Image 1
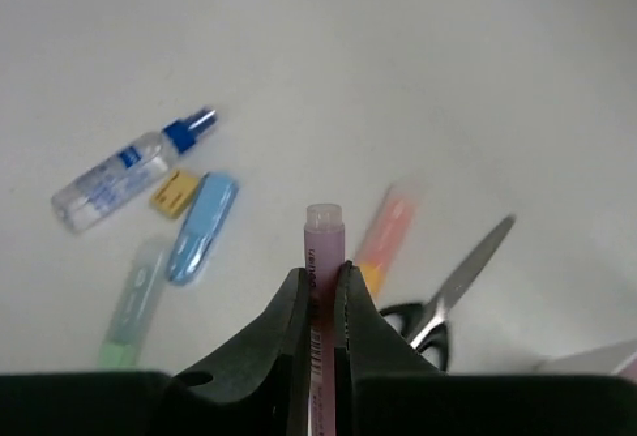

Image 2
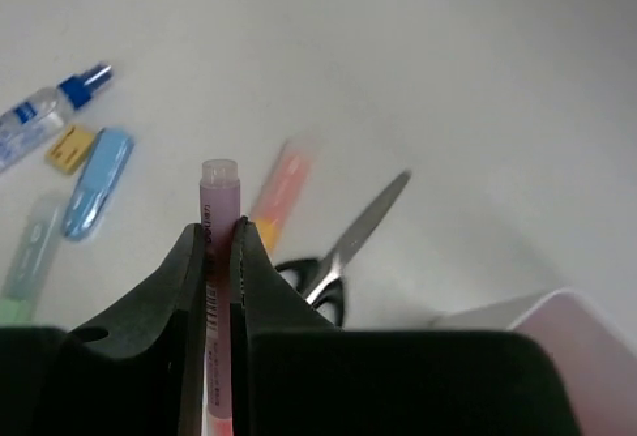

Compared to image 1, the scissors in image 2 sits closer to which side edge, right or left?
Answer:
left
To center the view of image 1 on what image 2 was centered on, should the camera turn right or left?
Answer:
right
